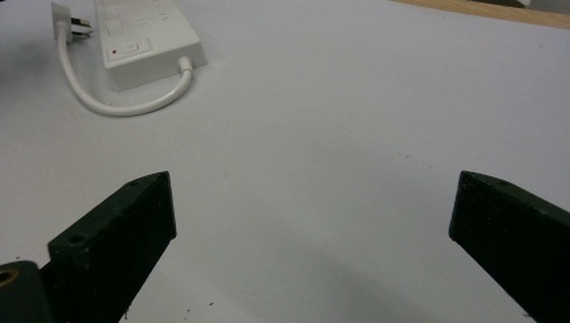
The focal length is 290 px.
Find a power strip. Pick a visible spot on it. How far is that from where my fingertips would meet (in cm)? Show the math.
Where the fingertips would meet: pixel (307, 178), depth ≈ 11.2 cm
Power strip: pixel (147, 34), depth ≈ 27.8 cm
Forward = object depth - fingertip depth = 27.8 - 11.2 = 16.6 cm
Right of the fingertips ≈ -14.0 cm
Down from the fingertips ≈ -12.8 cm
Straight-line distance = √(forward² + right² + down²) = √(16.6² + (-14.0)² + (-12.8)²) = 25.2 cm
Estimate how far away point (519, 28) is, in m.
0.285
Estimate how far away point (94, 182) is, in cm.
19.1
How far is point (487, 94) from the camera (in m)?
0.222
